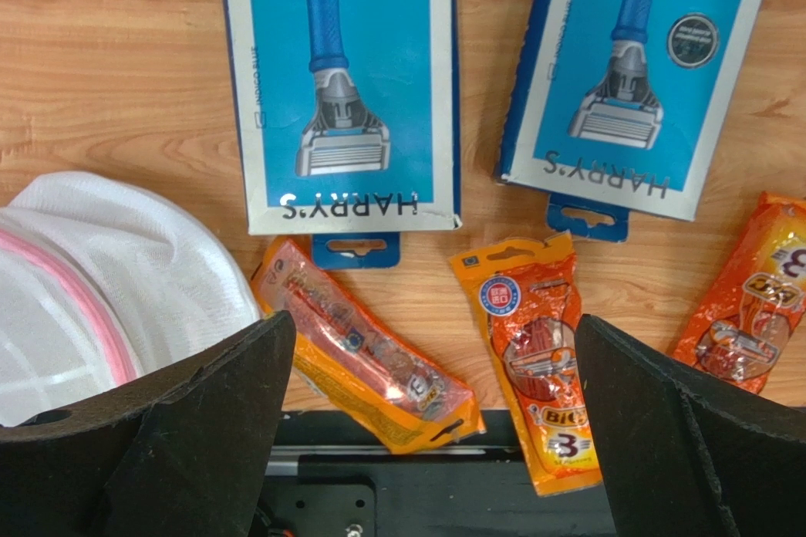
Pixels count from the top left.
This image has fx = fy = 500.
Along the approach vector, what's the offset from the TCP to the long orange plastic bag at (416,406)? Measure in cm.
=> around 5.1cm
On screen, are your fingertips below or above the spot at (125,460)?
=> above
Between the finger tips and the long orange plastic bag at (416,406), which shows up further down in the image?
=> the long orange plastic bag at (416,406)
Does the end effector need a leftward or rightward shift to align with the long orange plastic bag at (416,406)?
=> left
